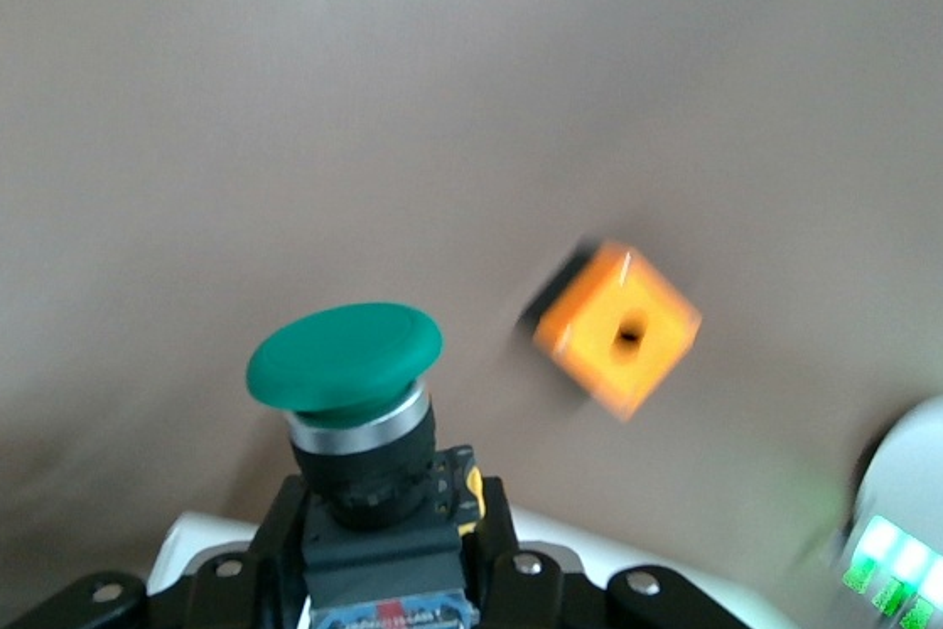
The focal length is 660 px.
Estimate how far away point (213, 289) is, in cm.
40.9
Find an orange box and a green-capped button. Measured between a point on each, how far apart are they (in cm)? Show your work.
Orange box: pixel (613, 324), depth ≈ 41.4 cm
Green-capped button: pixel (339, 366), depth ≈ 12.0 cm
Difference in the image plane ≈ 13.1 cm
Depth difference = 41.4 - 12.0 = 29.4 cm
Distance = √(difference in the image plane² + depth difference²) = √(13.1² + 29.4²) = 32.2 cm
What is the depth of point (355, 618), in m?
0.125
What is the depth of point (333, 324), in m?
0.138
